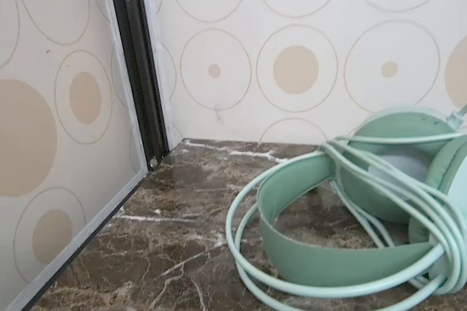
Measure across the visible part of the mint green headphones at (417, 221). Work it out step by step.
True size ≈ 14.3 cm
Opposite edges: (360, 125), (458, 289)
Size in pixels = √((458 − 360)² + (289 − 125)²) = 191 px
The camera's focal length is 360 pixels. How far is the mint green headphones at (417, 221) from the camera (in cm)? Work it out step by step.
Depth = focal length × true size / size in pixels = 360 × 14.3 / 191 = 27.0 cm
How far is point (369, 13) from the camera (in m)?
0.412
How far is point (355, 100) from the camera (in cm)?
45.9
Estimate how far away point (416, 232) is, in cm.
25.3
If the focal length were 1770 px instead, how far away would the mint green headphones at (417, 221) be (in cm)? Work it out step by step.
Depth = focal length × true size / size in pixels = 1770 × 14.3 / 191 = 132.5 cm
